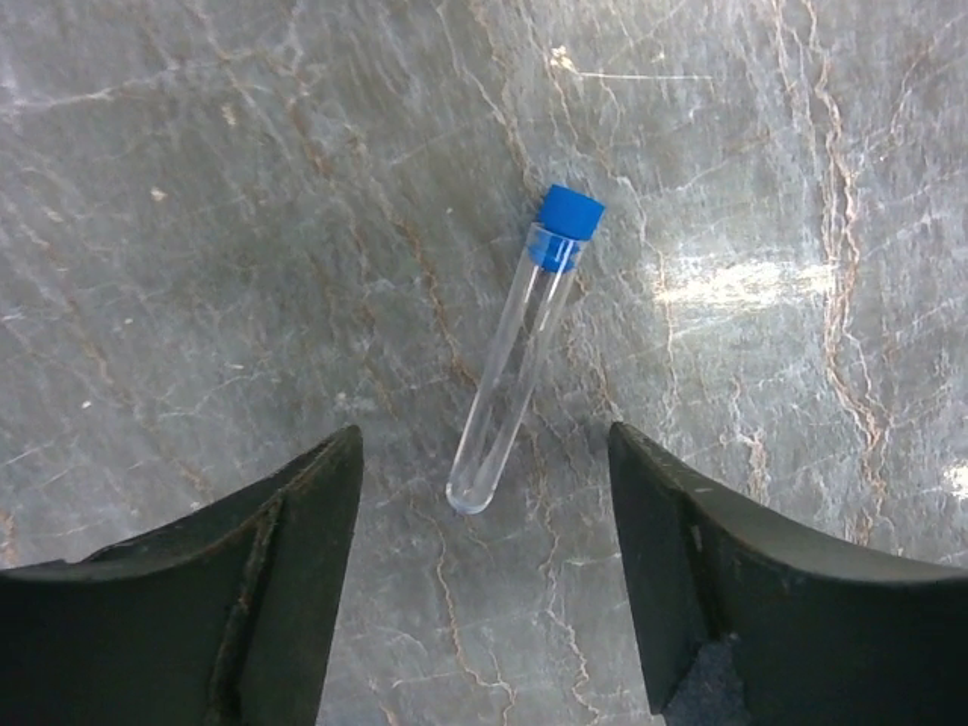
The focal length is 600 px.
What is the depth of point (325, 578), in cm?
11.5
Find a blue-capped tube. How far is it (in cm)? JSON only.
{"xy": [569, 215], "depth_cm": 12.4}
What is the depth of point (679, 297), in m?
0.140
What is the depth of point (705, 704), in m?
0.085
